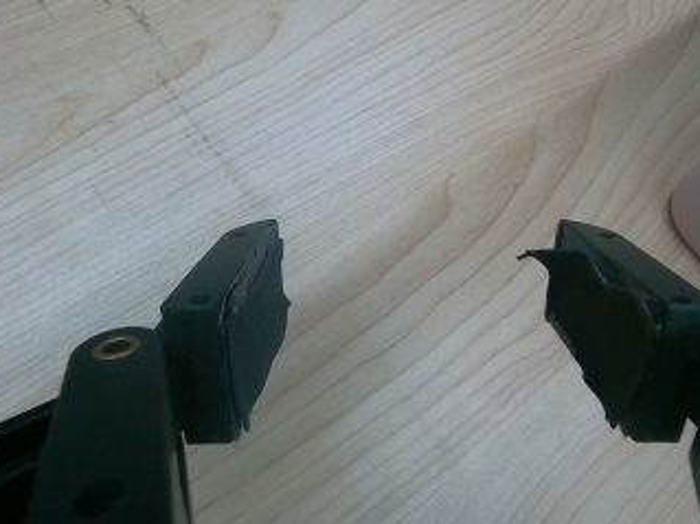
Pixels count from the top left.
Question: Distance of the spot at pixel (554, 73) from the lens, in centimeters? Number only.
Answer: 21.2

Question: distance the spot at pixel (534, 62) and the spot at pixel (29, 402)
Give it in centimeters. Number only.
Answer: 23.1

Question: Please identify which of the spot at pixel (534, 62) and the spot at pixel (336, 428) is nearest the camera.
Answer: spot at pixel (336, 428)

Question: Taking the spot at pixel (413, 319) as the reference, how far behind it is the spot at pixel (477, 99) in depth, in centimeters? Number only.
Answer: 3.3

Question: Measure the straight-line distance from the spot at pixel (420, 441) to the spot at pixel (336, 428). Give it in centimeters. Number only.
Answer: 2.8

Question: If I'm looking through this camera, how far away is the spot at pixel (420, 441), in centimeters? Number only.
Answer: 15.5

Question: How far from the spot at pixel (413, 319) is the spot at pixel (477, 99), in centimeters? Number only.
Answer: 10.1

